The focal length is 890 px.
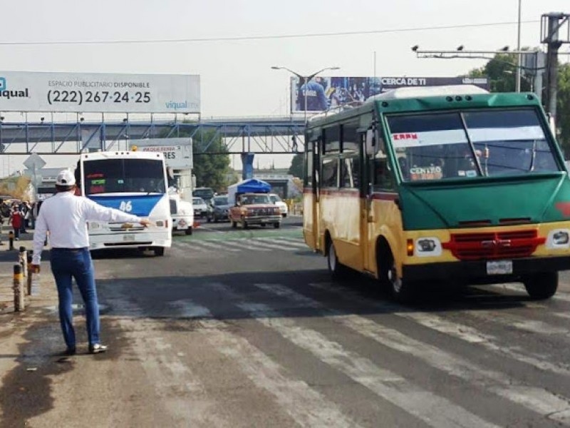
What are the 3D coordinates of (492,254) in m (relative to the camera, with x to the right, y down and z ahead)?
(2.67, 0.52, 11.49)

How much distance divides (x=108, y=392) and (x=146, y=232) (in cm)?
1666

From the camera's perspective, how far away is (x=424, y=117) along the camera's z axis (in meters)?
12.4

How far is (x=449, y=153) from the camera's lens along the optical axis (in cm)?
1208

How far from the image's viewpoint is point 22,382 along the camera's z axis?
8.10 meters

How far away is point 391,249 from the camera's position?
39.7ft

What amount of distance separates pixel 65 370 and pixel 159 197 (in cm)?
1607

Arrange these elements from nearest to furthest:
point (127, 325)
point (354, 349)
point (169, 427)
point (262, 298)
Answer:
point (169, 427) < point (354, 349) < point (127, 325) < point (262, 298)

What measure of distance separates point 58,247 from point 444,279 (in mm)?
4999

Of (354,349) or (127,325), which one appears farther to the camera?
(127,325)

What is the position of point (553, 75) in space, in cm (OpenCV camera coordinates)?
(1008, -518, 3359)

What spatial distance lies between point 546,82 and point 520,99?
23.0 m

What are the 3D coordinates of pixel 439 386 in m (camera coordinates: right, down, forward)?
(1.30, 1.45, 7.53)

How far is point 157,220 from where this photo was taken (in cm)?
2414

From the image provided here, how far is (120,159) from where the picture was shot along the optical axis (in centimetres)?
2494

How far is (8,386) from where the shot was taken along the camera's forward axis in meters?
7.93

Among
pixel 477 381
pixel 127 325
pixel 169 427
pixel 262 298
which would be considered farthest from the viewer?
pixel 262 298

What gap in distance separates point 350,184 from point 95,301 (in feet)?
19.9

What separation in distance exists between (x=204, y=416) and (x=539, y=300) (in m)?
7.28

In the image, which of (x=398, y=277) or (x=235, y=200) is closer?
(x=398, y=277)

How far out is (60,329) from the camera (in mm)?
11234

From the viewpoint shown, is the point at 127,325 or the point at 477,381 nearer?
the point at 477,381

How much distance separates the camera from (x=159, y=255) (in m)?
25.5
